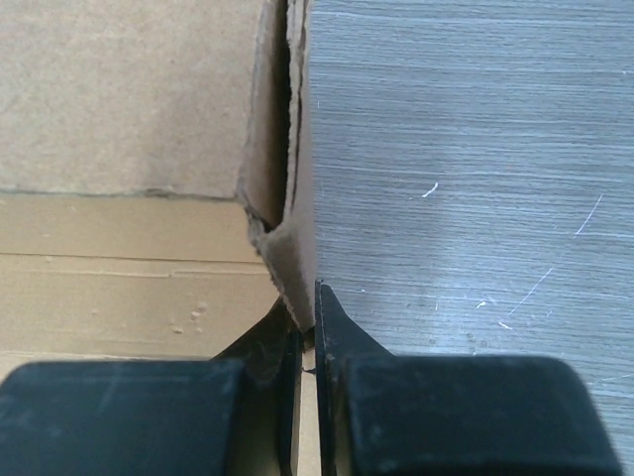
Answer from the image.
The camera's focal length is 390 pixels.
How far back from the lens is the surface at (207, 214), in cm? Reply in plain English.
From the viewpoint of this photo, the surface at (207, 214) is 23.3 cm away.
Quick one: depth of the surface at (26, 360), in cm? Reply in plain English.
In camera coordinates, the surface at (26, 360) has a depth of 23.7 cm.
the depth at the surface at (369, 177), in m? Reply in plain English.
The depth of the surface at (369, 177) is 0.234 m.
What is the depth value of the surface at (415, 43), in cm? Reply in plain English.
Looking through the camera, the surface at (415, 43) is about 23.8 cm away.
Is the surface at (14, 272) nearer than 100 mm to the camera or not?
nope
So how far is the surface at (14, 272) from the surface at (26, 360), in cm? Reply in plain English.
The straight-line distance between the surface at (14, 272) and the surface at (26, 360) is 5.5 cm.
